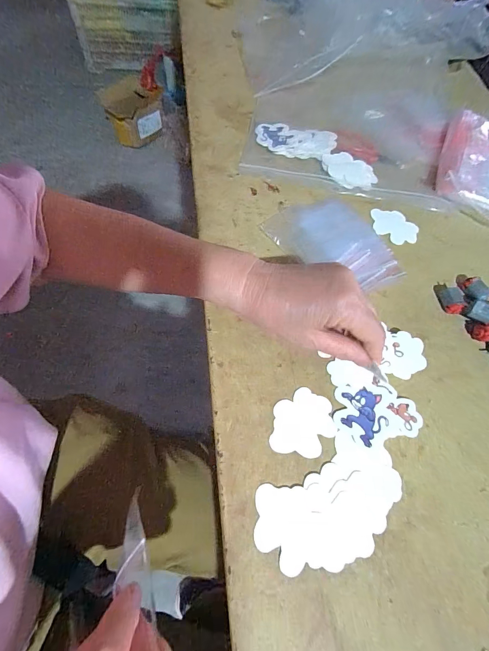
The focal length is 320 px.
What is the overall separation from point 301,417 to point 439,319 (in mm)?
196

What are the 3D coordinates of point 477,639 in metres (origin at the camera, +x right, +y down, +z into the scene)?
(0.161, 0.217, 0.219)

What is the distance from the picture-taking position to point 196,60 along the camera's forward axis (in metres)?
0.548

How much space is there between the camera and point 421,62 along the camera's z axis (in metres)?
0.515

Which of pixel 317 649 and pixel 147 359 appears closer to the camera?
pixel 317 649

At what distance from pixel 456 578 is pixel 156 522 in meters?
0.259

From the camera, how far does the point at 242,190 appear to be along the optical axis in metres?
0.409

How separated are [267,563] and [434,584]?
124 millimetres

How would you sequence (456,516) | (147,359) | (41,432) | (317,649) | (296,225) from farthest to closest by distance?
(147,359)
(296,225)
(41,432)
(456,516)
(317,649)

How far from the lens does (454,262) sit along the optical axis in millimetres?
386

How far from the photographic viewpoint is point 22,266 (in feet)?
0.897

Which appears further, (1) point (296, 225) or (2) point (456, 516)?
(1) point (296, 225)

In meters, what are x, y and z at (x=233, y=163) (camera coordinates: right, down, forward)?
(-0.015, -0.220, 0.429)

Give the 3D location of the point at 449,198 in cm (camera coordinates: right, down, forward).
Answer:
(27.3, -16.9, 42.1)

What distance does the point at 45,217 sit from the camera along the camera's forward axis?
0.904 feet

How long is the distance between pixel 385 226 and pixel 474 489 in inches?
11.66

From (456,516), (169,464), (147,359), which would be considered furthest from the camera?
(147,359)

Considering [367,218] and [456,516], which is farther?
[367,218]

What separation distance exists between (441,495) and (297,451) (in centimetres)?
12.3

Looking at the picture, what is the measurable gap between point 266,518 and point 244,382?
0.358ft

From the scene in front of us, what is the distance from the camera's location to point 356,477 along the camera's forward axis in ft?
0.857

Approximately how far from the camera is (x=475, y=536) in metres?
0.248

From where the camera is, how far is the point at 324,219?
0.389m
